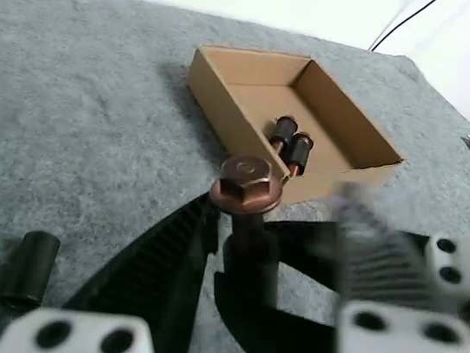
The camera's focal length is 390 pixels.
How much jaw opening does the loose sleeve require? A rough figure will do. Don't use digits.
Eighteen millimetres.
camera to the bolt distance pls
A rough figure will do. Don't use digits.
One hundred two millimetres.
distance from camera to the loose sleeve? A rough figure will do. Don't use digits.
One hundred eighty millimetres.
